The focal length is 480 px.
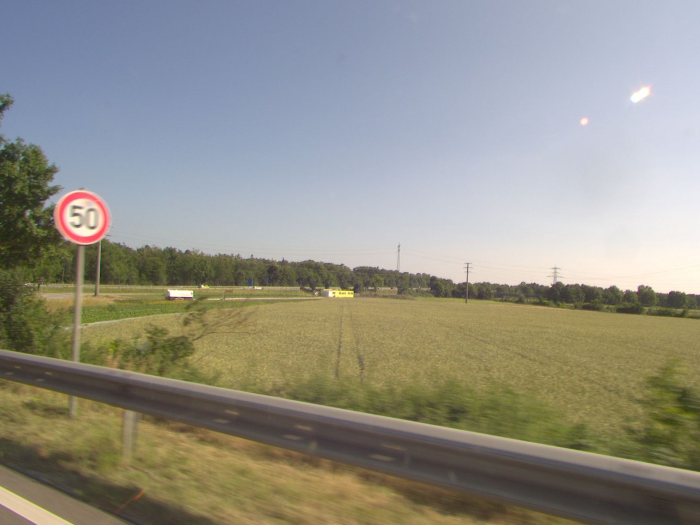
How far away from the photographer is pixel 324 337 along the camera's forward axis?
1486 inches

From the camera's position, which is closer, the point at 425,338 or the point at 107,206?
the point at 107,206

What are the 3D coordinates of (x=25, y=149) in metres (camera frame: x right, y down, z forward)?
(-9.97, -3.35, 15.66)

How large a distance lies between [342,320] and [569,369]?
34.1m

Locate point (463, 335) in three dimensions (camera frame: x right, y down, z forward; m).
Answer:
(10.89, 6.62, 44.59)

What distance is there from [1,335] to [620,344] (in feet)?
147

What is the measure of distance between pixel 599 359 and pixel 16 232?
3035 centimetres

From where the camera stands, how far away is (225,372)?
23.1 meters

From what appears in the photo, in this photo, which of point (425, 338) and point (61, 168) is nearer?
point (61, 168)

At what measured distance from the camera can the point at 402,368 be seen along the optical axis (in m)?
24.7

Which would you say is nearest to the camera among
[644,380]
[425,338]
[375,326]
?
[644,380]

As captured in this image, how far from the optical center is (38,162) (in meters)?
15.5

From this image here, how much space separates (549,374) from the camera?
23.9 meters

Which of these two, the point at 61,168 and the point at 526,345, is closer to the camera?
the point at 61,168

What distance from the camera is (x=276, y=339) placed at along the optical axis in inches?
1371

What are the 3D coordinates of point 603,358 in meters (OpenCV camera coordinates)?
(17.33, 6.26, 31.36)

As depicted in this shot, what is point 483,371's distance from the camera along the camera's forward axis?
2474 centimetres

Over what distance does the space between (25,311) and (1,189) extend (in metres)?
3.56

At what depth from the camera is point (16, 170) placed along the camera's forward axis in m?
14.8

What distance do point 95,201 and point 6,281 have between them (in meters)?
11.0

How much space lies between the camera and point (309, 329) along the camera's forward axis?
43.2m

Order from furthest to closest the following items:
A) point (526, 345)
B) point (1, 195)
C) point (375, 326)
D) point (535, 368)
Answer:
point (375, 326) → point (526, 345) → point (535, 368) → point (1, 195)

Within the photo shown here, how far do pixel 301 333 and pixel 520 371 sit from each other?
20177mm
